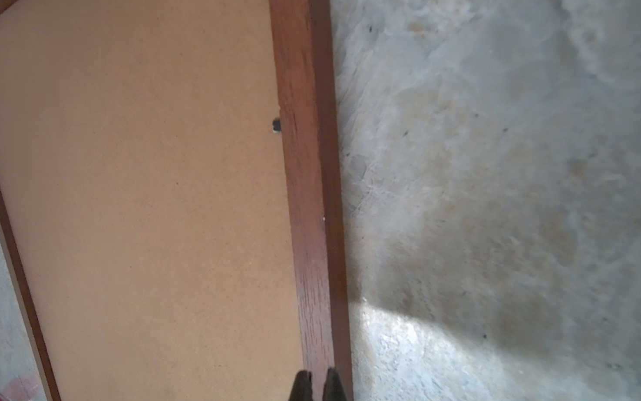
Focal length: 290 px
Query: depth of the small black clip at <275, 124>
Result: about 0.114 meters
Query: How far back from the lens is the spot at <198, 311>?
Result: about 0.160 meters
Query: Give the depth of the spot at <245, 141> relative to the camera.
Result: about 0.124 meters
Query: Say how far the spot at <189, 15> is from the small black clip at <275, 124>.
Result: about 0.059 meters
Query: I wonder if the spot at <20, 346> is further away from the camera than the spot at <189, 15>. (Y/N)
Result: Y
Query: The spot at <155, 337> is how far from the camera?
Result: about 0.188 meters
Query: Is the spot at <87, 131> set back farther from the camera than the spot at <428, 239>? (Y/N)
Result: Y
